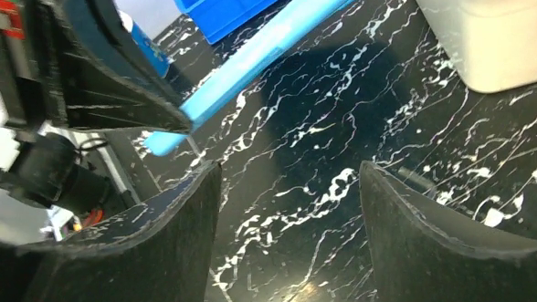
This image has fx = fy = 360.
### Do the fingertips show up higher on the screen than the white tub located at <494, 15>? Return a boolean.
False.

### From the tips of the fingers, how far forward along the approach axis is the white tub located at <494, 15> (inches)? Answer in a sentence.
To be level with the white tub located at <494, 15>, the gripper must still advance 7.2in.

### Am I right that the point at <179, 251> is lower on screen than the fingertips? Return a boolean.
True.

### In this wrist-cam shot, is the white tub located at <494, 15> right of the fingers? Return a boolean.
True

